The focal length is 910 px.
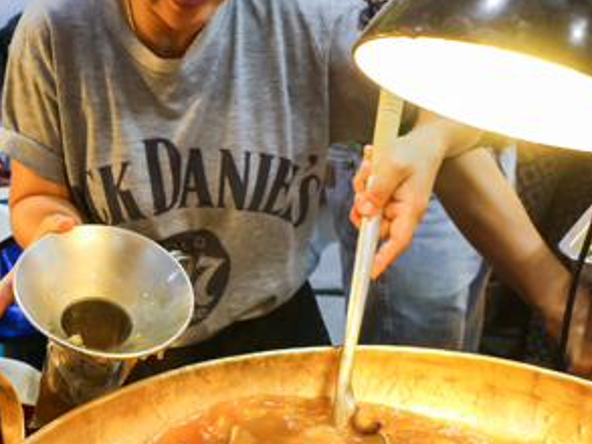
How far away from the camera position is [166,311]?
164 cm

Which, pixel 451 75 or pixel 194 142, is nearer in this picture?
pixel 451 75

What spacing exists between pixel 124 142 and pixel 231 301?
523 millimetres

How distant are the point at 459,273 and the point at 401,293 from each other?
0.25 metres

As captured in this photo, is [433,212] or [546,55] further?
[433,212]

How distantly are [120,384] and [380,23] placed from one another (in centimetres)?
93

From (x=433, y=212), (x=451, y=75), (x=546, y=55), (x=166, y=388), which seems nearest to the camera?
(x=546, y=55)

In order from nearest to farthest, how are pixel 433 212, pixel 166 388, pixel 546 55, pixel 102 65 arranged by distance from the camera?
pixel 546 55 → pixel 166 388 → pixel 102 65 → pixel 433 212

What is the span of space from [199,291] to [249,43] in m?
0.66

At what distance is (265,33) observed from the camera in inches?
94.9

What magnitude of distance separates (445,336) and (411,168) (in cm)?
229

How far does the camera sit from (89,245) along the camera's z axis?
1.68 meters

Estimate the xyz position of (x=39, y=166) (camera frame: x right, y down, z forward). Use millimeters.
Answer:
(-676, -150, 2355)

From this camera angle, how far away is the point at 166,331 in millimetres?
1565

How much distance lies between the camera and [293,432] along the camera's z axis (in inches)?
61.4

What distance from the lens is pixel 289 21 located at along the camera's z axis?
2.42 metres

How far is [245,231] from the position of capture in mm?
2454

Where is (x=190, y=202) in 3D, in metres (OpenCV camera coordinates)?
(-0.28, -0.05, 2.40)

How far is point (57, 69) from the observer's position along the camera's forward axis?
230cm

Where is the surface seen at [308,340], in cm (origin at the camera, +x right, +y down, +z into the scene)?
(3, 35, 271)

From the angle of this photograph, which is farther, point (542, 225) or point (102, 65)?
point (542, 225)

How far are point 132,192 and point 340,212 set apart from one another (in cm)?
204

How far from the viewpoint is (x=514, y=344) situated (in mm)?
5264
